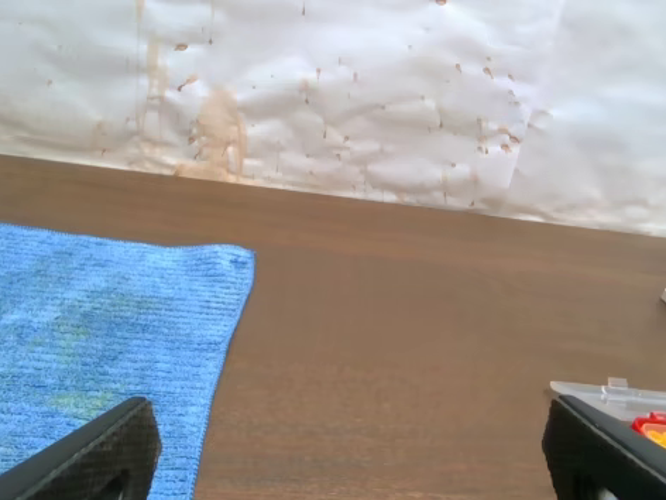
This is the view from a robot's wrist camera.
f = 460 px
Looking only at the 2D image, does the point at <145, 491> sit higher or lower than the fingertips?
lower
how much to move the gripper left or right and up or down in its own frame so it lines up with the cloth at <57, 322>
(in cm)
left 22, down 12
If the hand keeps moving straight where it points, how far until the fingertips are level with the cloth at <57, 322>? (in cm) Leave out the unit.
20
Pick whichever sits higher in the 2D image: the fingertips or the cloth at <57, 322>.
the cloth at <57, 322>
